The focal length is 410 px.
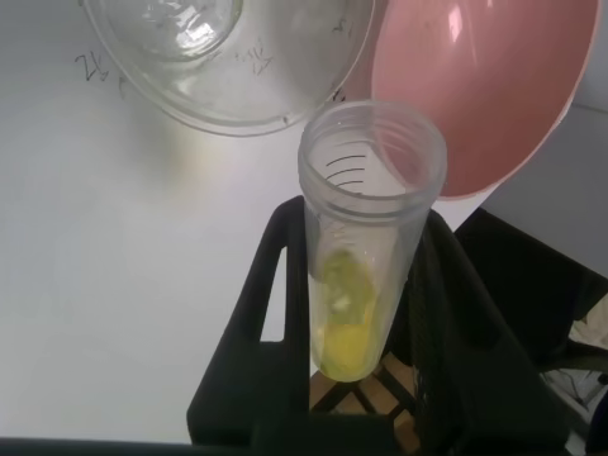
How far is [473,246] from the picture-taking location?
2.811ft

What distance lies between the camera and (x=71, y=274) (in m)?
0.230

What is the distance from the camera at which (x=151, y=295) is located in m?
0.260

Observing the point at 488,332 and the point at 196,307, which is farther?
the point at 196,307

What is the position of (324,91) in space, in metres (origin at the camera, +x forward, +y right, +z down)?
(0.248, 0.013, -0.082)

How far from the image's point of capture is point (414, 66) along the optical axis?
0.253 meters

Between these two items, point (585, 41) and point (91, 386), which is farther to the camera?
point (91, 386)

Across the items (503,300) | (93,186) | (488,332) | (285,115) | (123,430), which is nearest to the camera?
(488,332)

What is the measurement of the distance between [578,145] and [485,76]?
9.29 inches

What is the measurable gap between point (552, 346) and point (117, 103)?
3.102 ft

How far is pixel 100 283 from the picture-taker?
9.46 inches

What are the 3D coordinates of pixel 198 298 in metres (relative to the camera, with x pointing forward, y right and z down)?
(0.277, -0.070, 0.047)

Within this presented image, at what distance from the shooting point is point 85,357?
0.849ft

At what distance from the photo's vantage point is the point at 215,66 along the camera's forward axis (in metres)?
0.213

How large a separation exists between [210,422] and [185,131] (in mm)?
181

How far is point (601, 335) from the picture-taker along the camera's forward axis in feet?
3.105

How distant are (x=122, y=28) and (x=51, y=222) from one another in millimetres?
102

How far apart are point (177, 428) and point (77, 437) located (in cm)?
7.2

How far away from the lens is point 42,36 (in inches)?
6.94

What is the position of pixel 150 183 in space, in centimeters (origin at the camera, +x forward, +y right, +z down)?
(22.6, -8.3, -2.4)

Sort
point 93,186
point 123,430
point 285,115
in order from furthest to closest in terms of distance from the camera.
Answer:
point 123,430 → point 285,115 → point 93,186

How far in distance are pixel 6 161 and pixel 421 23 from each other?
22.8cm
